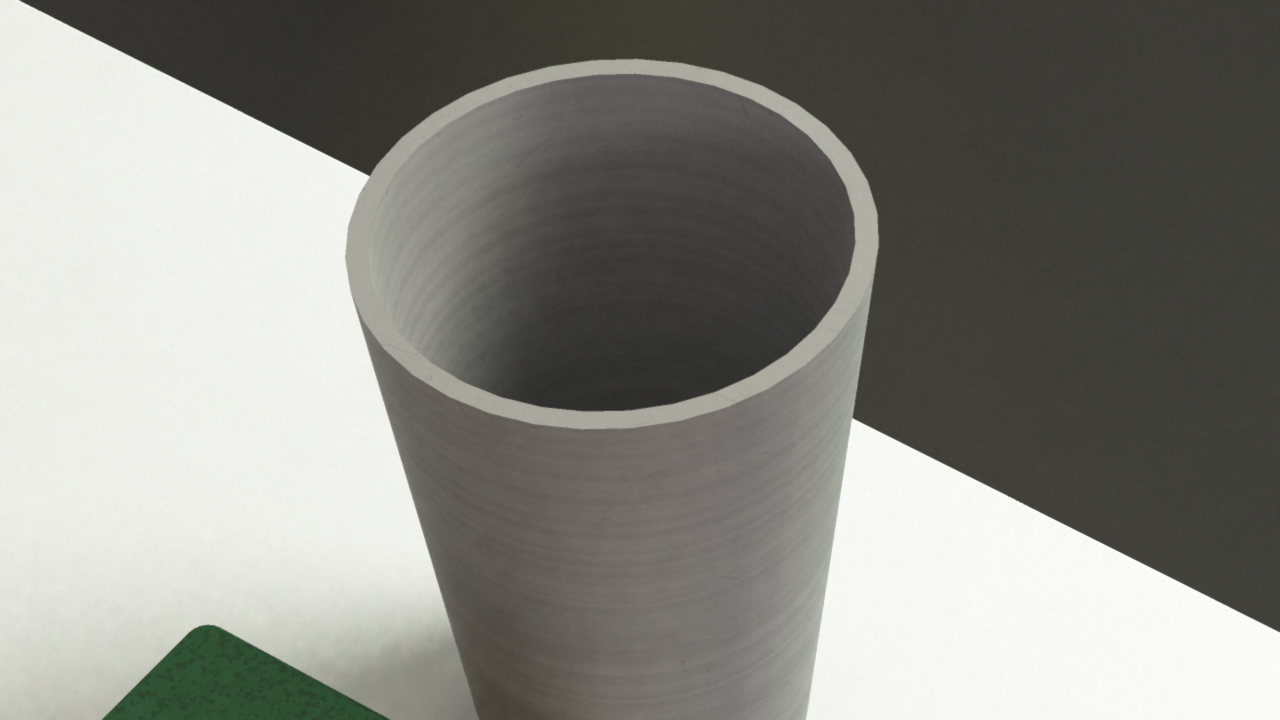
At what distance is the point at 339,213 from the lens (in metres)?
0.63

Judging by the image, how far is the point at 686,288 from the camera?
528 millimetres

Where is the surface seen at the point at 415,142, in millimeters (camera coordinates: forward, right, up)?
(499, -30, 29)

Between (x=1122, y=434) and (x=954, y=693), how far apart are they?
878 mm

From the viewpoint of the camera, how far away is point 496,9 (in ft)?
5.28

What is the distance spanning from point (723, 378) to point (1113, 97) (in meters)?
1.04

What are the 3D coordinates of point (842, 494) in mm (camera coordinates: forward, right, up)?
(580, 31, -21)

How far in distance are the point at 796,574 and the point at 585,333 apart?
0.05 m

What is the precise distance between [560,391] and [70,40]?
0.17 metres

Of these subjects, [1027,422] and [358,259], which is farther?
[1027,422]

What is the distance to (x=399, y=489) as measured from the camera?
0.58m

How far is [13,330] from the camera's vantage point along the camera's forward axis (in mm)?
614

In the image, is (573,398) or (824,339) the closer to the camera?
(824,339)

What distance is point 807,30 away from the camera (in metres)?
1.59

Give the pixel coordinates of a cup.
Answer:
[622, 304]

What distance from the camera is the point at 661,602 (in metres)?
0.49

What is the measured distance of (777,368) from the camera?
46.6 cm

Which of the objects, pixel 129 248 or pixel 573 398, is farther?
pixel 129 248
